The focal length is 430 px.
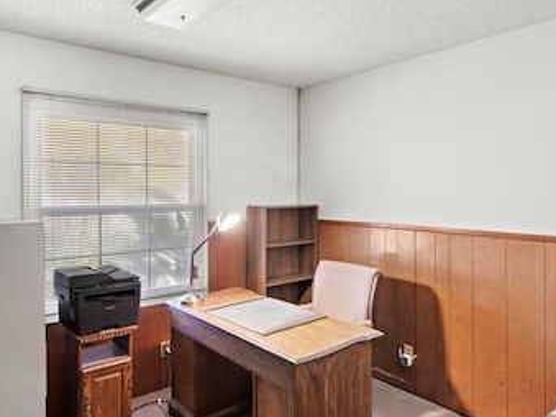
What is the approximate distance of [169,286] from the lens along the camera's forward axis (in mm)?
3299

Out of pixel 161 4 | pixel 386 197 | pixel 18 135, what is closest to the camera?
pixel 161 4

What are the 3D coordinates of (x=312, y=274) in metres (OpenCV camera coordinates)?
(0.30, 0.59, 3.91)

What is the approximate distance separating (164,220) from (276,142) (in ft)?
4.27

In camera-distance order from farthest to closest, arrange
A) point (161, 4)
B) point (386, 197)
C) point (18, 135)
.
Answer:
point (386, 197) → point (18, 135) → point (161, 4)

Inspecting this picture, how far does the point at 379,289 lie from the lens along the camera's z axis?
346 centimetres

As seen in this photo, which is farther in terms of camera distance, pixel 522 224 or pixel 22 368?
pixel 522 224

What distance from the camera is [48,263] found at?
2.75 metres

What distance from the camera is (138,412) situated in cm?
291

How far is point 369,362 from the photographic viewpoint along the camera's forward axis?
2234 mm

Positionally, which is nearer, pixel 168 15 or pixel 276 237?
pixel 168 15

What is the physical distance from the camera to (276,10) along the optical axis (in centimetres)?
232

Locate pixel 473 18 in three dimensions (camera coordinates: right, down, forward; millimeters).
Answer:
(1121, -1101, 2499)

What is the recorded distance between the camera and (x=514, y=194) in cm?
273

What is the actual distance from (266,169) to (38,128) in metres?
1.88

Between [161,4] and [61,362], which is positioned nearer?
[161,4]

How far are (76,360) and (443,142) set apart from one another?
108 inches

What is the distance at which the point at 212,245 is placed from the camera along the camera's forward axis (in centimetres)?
350

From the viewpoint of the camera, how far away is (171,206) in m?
3.29

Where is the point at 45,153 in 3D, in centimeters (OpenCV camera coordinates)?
(-150, -36, 269)

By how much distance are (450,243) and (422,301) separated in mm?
474

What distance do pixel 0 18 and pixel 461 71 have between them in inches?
113

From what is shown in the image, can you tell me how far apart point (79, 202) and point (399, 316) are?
2.45 metres
